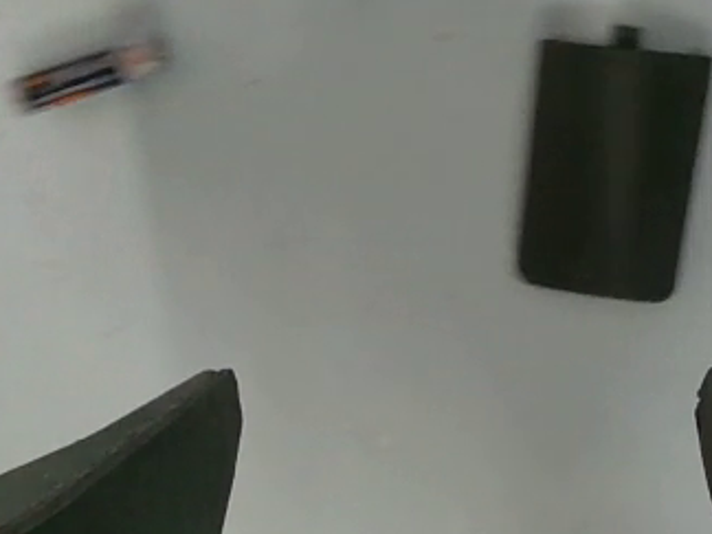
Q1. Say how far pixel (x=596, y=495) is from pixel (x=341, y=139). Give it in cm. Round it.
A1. 11 cm

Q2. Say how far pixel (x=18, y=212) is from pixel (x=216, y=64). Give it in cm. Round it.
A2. 7 cm

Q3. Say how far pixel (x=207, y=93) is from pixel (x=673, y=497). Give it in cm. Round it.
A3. 15 cm

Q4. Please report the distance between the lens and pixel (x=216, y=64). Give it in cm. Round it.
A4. 21 cm

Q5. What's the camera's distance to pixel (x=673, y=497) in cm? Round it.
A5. 21 cm

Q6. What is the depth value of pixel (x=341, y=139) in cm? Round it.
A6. 21 cm

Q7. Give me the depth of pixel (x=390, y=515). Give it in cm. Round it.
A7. 23 cm

